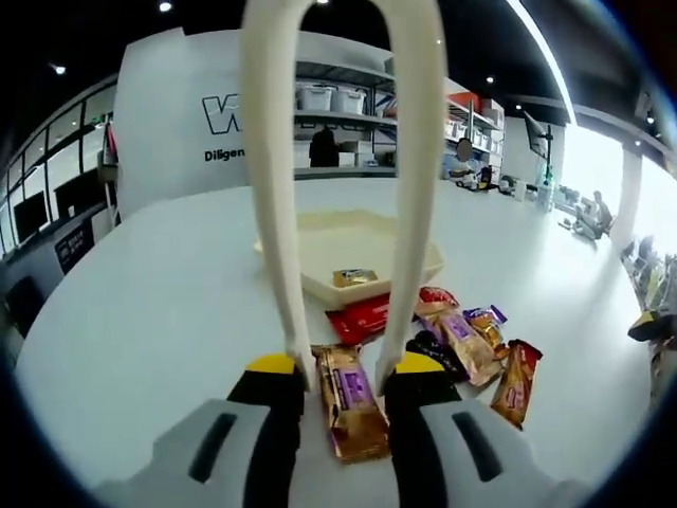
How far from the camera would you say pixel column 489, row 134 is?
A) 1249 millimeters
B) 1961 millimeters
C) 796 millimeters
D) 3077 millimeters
D)
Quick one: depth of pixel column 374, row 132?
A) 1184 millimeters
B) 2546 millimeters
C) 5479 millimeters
B)
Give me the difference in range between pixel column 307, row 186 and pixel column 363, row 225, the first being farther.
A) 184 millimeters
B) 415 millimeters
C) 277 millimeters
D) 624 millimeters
B)
